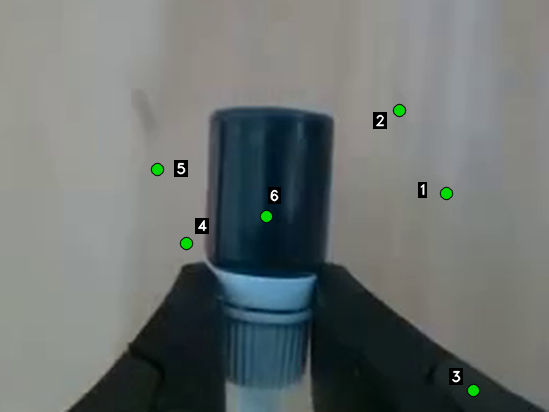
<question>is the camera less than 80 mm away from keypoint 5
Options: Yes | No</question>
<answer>No</answer>
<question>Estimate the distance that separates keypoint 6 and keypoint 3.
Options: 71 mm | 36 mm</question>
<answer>36 mm</answer>
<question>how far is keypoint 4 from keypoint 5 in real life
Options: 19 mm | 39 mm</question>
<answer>19 mm</answer>
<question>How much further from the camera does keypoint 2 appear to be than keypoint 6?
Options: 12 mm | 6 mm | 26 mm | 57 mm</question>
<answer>57 mm</answer>
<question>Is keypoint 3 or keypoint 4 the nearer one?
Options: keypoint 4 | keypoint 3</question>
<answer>keypoint 3</answer>
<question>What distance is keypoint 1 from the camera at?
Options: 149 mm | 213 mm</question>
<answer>149 mm</answer>
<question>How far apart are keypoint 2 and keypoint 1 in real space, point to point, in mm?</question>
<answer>20 mm</answer>
